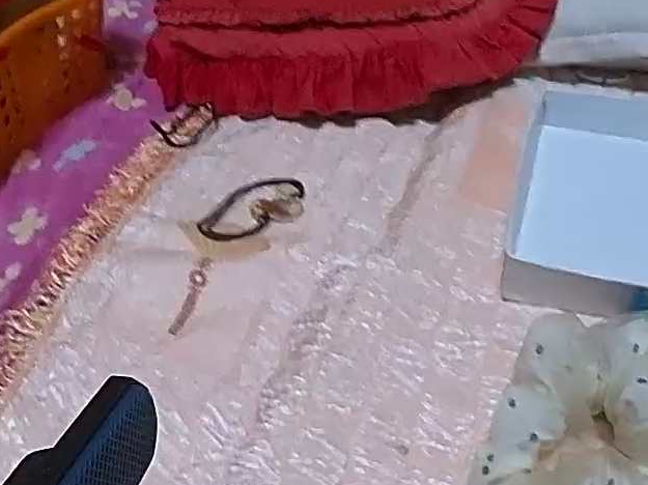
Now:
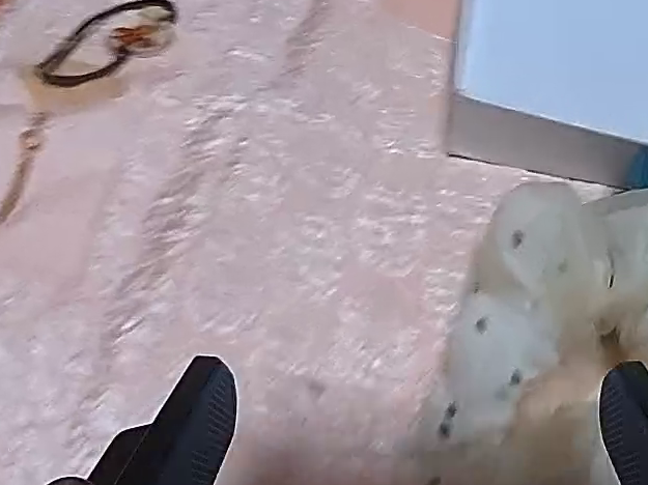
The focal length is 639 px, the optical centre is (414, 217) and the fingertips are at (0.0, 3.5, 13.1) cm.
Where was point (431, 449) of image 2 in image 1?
[477, 484]
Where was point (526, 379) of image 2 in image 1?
[541, 439]
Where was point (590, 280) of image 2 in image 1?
[586, 377]
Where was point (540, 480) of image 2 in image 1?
out of view
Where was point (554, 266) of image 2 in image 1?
[562, 367]
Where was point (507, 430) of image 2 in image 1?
[528, 471]
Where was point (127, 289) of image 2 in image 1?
[273, 382]
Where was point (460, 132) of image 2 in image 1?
[512, 283]
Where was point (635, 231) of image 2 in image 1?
[616, 342]
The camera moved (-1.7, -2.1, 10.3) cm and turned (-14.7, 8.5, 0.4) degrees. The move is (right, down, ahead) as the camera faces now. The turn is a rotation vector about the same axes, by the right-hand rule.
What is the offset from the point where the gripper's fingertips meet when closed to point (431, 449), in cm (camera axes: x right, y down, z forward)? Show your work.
In image 1: (477, 484)
Lens distortion: too large to triangulate
Depth ≈ 17.5 cm
Right of the camera ≈ 0.5 cm
Down from the camera ≈ 6.7 cm
Offset = (right, down, depth) - fingertips = (0.5, 6.7, 17.5) - (0.0, 3.5, 13.1) = (0.5, 3.2, 4.4) cm
Between the fingers? no
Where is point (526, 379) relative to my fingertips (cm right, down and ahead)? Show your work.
In image 1: (541, 439)
Lens distortion: too large to triangulate
Depth ≈ 17.6 cm
Right of the camera ≈ 3.2 cm
Down from the camera ≈ 4.6 cm
Offset = (right, down, depth) - fingertips = (3.2, 4.6, 17.6) - (0.0, 3.5, 13.1) = (3.2, 1.1, 4.5) cm
Between the fingers? no
